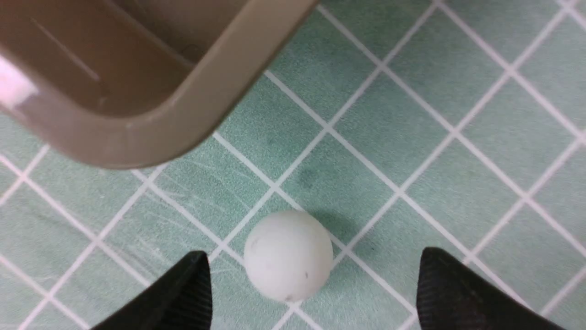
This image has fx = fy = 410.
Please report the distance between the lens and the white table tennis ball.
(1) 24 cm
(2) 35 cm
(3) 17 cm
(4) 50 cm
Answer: 3
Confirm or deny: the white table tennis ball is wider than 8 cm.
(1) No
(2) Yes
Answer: 1
